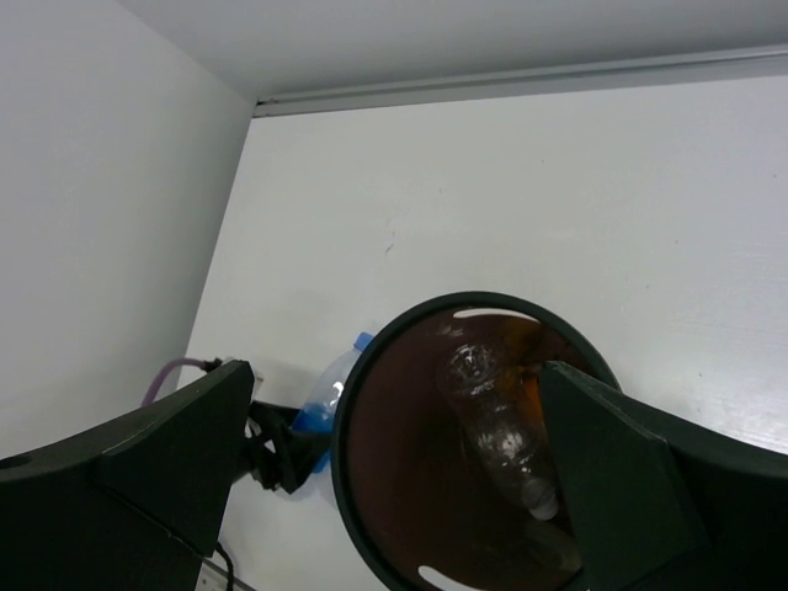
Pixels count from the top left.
the bottle seen at (480, 382) forward separation from the fingertips along the gripper's axis	0.122 m
the bottle seen at (480, 382) lateral offset from the fingertips	0.066 m right
